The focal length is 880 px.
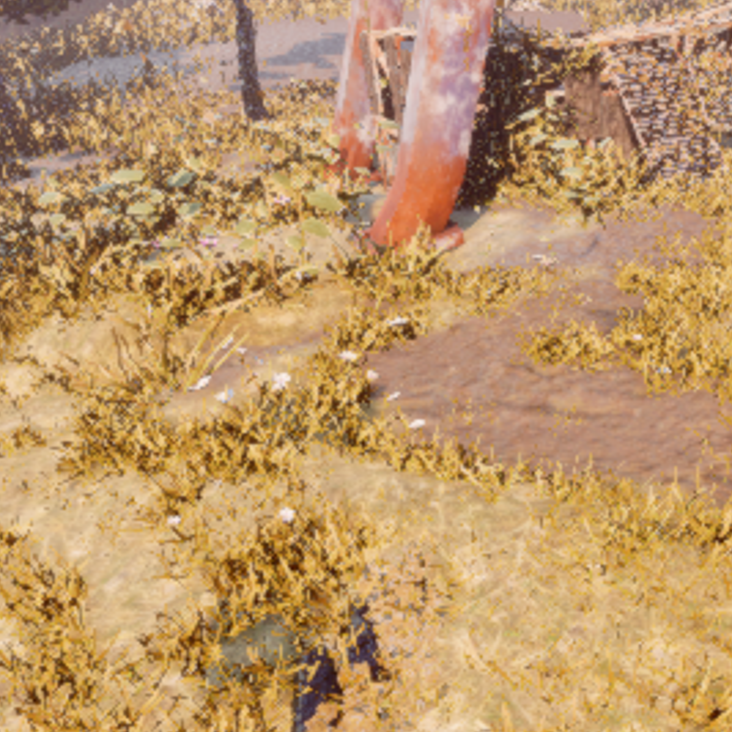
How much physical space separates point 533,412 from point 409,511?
132 inches

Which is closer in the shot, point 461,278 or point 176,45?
point 461,278

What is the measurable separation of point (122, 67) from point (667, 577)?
4848 cm

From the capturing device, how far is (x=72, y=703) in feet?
25.4

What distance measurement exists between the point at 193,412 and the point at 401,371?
3035mm

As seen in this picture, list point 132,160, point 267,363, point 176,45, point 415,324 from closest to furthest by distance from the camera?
point 267,363 < point 415,324 < point 132,160 < point 176,45

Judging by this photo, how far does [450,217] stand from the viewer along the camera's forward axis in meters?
21.5

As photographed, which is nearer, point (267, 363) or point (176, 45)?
point (267, 363)

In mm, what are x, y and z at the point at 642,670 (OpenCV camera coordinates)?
(2164, 2381, 6430)

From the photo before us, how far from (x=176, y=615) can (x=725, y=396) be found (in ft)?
22.5

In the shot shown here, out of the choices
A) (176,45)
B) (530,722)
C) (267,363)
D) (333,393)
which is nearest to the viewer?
(530,722)

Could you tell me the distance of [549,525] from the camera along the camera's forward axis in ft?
26.5

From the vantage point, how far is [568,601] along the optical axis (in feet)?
23.4

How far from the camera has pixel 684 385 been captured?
10.7 meters

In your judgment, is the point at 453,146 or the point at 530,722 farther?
the point at 453,146

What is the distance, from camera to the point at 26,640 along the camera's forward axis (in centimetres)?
891

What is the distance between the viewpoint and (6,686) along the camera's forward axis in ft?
27.1

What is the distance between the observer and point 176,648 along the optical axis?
7706mm

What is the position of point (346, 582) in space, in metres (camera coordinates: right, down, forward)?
(-0.16, 2.02, 7.97)

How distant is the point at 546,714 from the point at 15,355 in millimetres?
12451

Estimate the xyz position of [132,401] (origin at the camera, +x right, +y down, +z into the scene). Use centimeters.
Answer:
(-313, 56, 1244)

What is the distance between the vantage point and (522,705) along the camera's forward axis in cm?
638

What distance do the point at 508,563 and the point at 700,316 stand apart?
6247 millimetres
